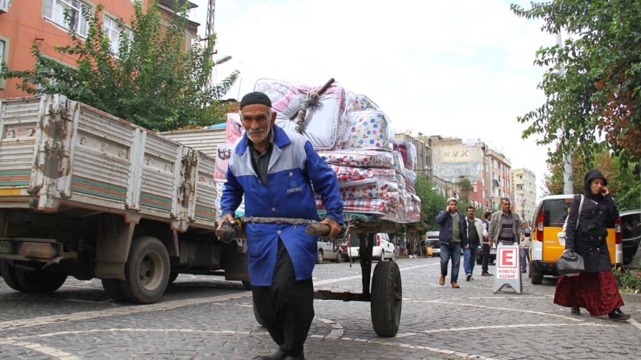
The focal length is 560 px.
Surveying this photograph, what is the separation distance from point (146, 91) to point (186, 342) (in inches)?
602

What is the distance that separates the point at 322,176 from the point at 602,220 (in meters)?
4.80

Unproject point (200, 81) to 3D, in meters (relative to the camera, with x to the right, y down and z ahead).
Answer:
(-4.36, -3.59, 20.50)

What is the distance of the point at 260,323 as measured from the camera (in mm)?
5480

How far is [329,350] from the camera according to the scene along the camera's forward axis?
459cm

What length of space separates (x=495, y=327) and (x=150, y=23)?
55.2 ft

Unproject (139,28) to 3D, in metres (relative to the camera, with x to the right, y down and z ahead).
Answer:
(-6.12, -5.15, 19.09)

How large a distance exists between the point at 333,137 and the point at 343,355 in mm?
1972

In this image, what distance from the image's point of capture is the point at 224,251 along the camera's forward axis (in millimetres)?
10836

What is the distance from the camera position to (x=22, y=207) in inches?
264

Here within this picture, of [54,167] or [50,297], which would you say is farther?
[50,297]

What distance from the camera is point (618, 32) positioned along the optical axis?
9656 millimetres

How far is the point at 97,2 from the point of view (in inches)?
904

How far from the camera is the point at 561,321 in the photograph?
670 centimetres

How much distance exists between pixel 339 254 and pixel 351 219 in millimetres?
22829

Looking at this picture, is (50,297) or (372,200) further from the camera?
(50,297)

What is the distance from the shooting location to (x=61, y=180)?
681 cm

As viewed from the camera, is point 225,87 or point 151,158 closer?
point 151,158

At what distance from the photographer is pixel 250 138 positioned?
405 centimetres

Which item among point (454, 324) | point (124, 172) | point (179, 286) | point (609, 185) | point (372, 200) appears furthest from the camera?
point (609, 185)

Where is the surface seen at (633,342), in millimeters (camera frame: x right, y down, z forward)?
(3012, 1565, 5426)

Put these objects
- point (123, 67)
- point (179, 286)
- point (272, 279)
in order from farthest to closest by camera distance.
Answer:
point (123, 67), point (179, 286), point (272, 279)

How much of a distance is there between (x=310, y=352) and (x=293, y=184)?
1.44 meters
